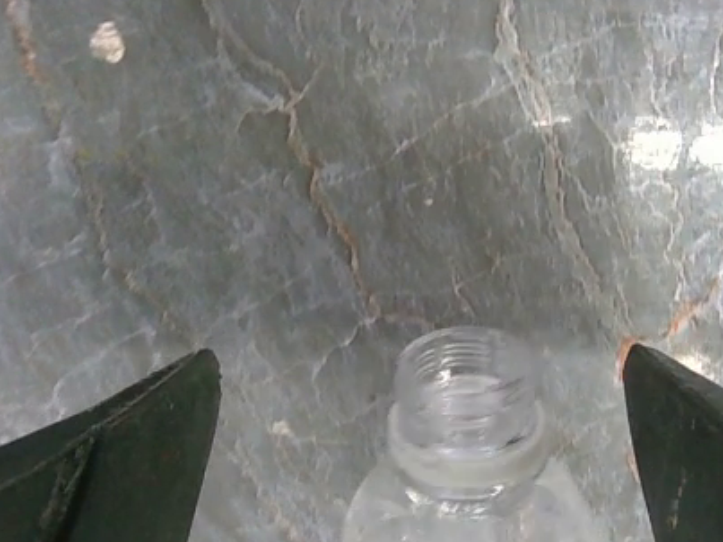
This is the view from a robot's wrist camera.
1. How do pixel 576,289 and pixel 56,535 compare, which is closer to the camera? Format: JSON
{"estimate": "pixel 56,535"}
2. Give me the depth of pixel 133,112. In cm, please. Format: JSON
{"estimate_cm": 14.6}
3. Tell me the distance from the viewpoint to pixel 122,476. In cm, please. Format: JSON
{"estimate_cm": 10.4}
